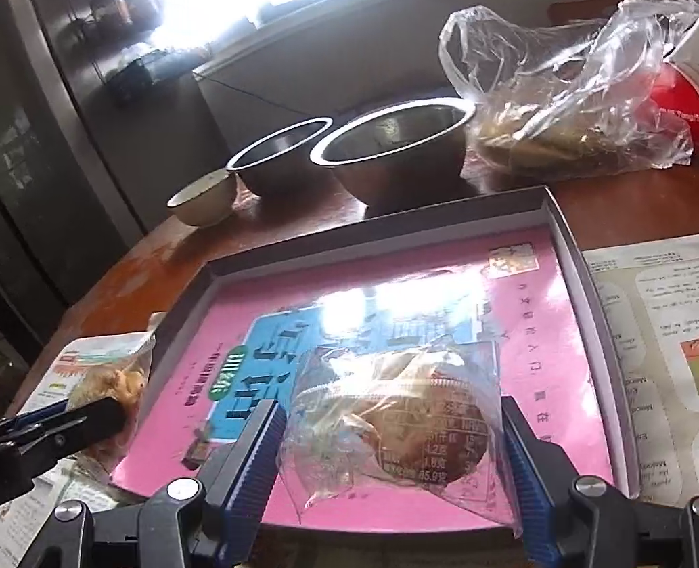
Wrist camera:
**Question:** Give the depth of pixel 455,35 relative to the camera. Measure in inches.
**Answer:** Roughly 11.7 in.

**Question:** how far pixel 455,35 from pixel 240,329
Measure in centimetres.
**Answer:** That's roughly 30.0 cm.

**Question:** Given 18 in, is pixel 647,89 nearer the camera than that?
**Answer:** Yep.

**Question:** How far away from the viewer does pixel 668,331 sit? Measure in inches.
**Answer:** Somewhere near 7.0 in.

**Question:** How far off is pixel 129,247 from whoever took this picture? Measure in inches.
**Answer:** I'd say 37.9 in.

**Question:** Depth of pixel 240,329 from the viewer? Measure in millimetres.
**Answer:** 319 mm or so.

